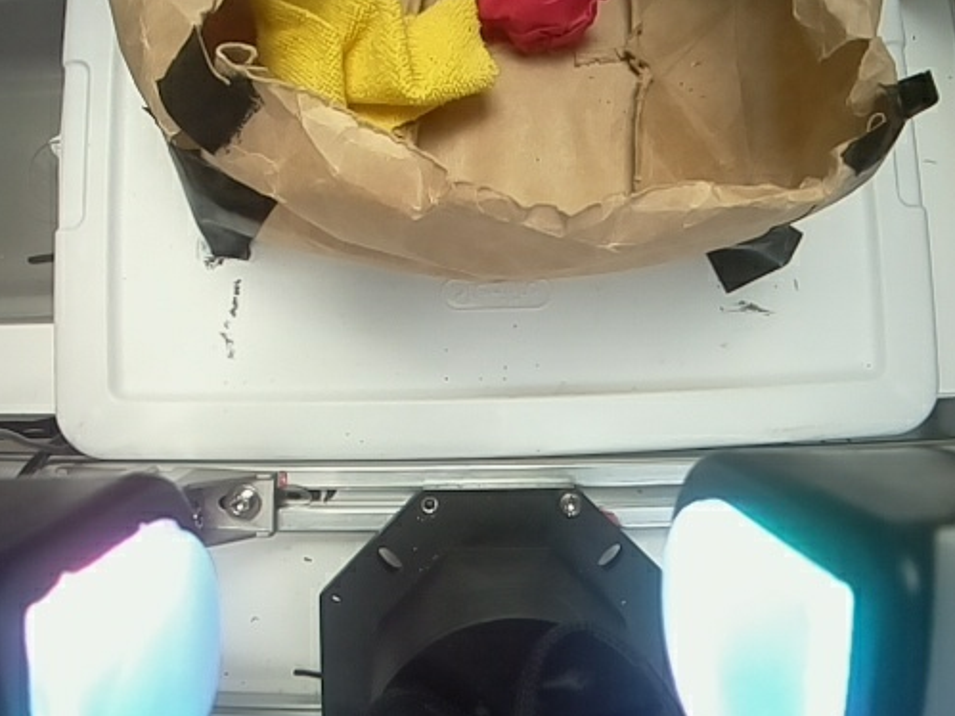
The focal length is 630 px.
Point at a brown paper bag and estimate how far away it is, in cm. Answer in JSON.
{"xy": [722, 108], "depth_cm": 29.4}
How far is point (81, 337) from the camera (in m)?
0.29
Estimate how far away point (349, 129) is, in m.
0.17
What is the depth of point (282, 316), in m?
0.29
